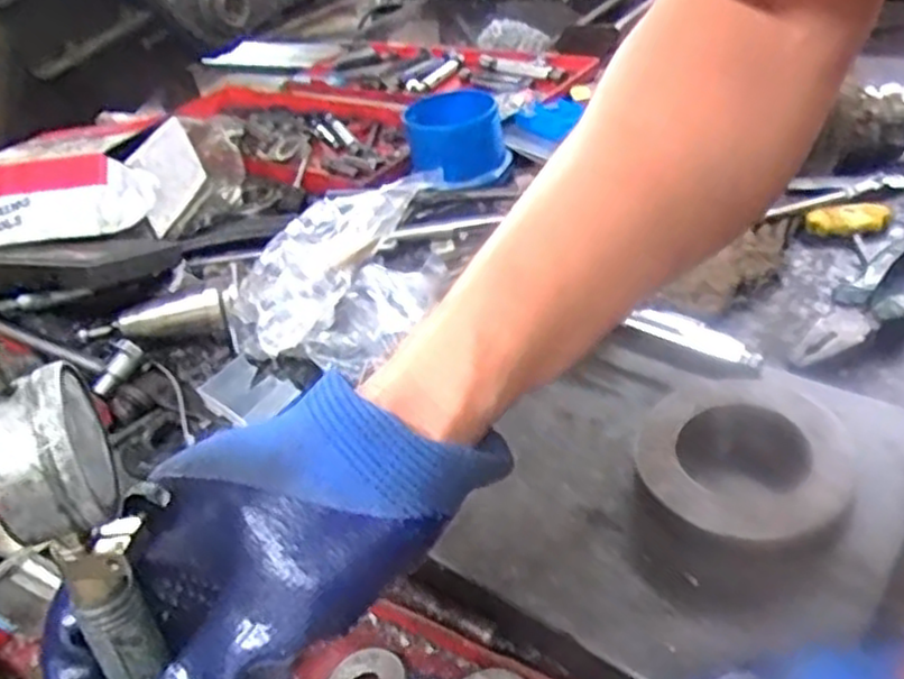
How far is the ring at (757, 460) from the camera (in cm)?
39.1
